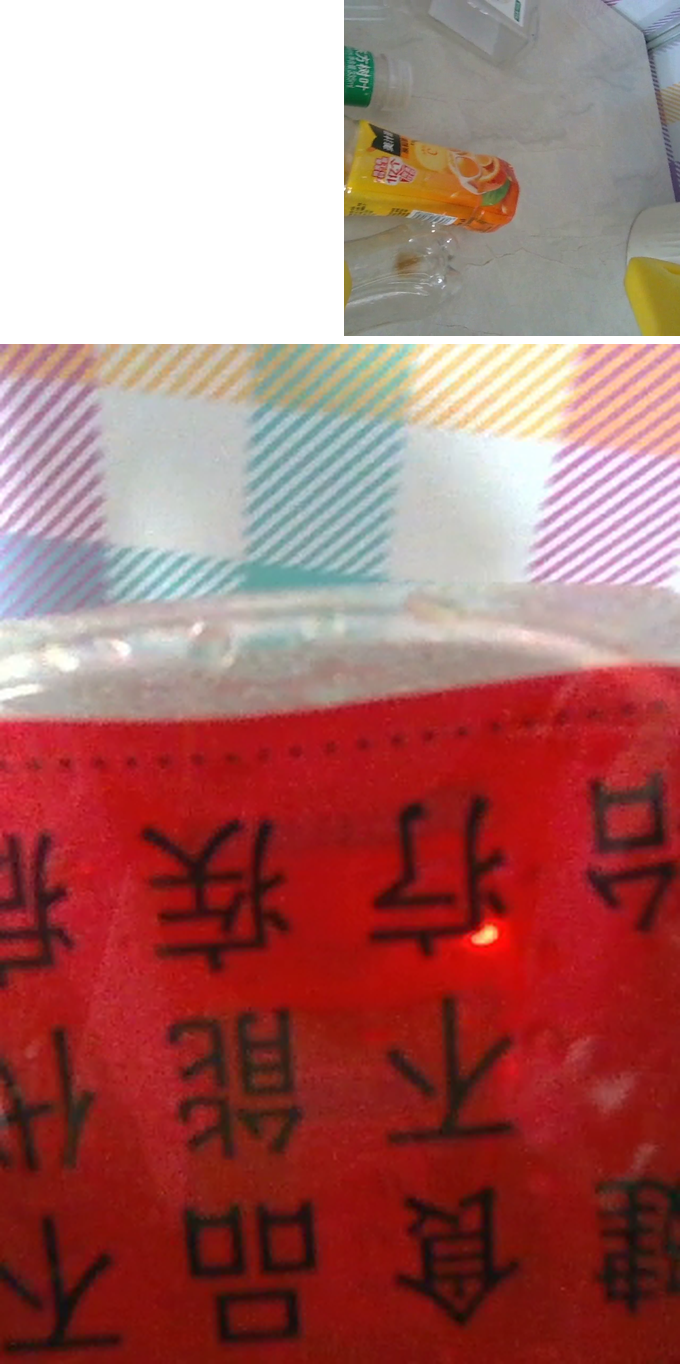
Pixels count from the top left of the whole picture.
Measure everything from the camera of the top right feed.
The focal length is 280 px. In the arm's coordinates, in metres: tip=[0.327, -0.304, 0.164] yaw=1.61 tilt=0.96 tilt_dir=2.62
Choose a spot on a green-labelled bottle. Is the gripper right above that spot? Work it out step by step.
Green-labelled bottle: pixel (364, 84)
Where the gripper would land: (370, 265)
Gap right in the picture: about -0.031 m
Gap up in the picture: about 0.114 m
Picture right, in the arm's axes = (cos(yaw), sin(yaw)) = (cos(1.61), sin(1.61)) = (-0.039, 0.999)
Picture up, in the arm's axes = (-sin(yaw), cos(yaw)) = (-0.999, -0.039)
Move = gap right * picture right + gap up * picture up = -0.031 * (-0.039, 0.999) + 0.114 * (-0.999, -0.039) = (-0.113, -0.035) m
Target = tip + move = (0.327, -0.304) + (-0.113, -0.035) = (0.214, -0.339) m
Length of the move = sqrt((-0.113)^2 + (-0.035)^2) = 0.118 m
Lined up (within 0.02 m)? 0.118 >= 0.02, so no
